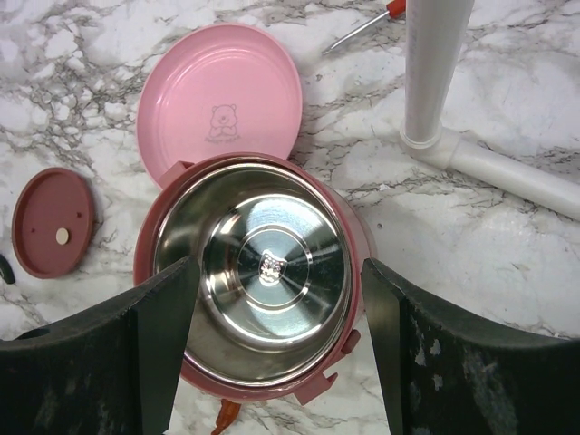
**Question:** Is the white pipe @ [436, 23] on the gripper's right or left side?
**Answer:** right

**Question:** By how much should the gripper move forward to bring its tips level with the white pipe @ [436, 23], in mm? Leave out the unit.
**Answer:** 64

